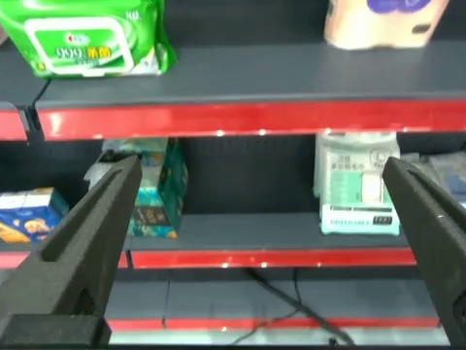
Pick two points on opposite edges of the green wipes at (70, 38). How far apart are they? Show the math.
Actual size ≈ 19.8 cm
Opposite edges: (12, 38), (167, 38)
Size in pixels = 167 − 12 = 155 px
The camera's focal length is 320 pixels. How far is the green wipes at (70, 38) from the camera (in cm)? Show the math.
Depth = focal length × actual size ÷ size in pixels = 320 × 19.8 ÷ 155 = 40.9 cm
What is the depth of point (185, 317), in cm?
103.0
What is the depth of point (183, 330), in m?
1.064
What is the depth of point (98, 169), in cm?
62.9
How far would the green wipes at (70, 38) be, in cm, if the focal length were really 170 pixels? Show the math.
Depth = focal length × actual size ÷ size in pixels = 170 × 19.8 ÷ 155 = 21.7 cm
